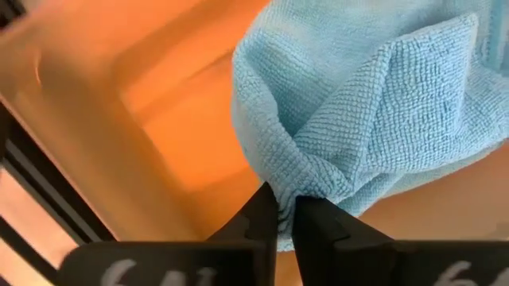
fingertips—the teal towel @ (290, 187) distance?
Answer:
roughly 24mm
